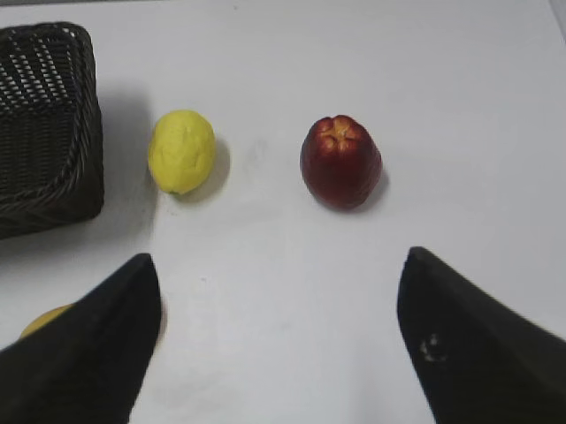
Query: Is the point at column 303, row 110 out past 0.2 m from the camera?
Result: yes
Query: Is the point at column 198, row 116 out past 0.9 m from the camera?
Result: no
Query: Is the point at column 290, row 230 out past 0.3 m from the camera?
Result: yes
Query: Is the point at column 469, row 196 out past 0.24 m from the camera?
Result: yes
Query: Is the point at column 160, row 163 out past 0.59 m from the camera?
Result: no
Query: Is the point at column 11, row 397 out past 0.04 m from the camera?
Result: yes
